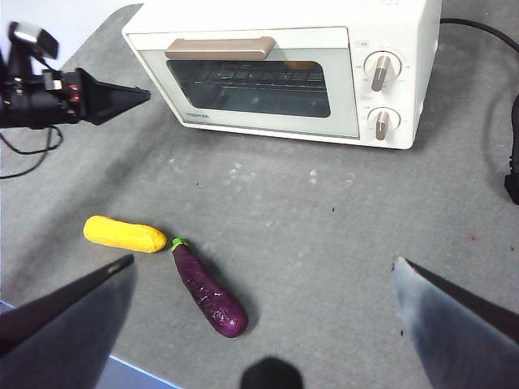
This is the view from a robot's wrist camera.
The side offset from the fingertips to the purple eggplant works out to 1.8 in to the left.
The distance separating the yellow corn cob from the fingertips is 17.4 in.
The purple eggplant lies at roughly 15.6 in from the camera.
